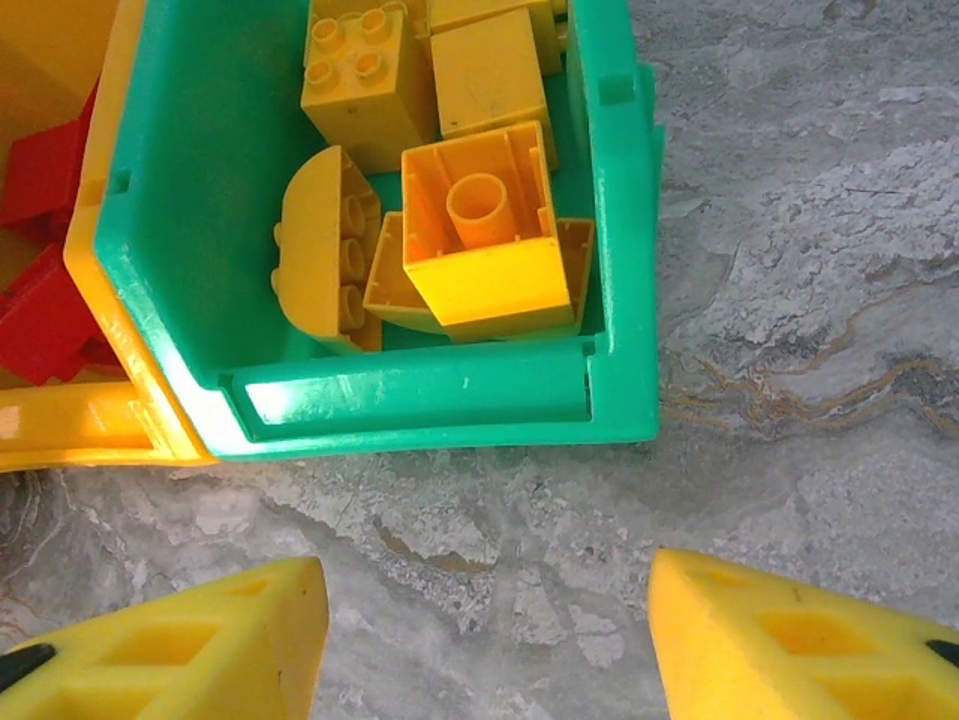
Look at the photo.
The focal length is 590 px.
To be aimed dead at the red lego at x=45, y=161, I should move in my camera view up.
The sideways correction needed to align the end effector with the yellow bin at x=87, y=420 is 0.11m left.
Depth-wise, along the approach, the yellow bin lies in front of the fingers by 0.07m.
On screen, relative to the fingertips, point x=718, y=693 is lower.
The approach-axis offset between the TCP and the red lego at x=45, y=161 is 0.16m.
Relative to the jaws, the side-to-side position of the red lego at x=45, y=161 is 0.16m left.
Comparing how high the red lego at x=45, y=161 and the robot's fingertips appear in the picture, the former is higher.
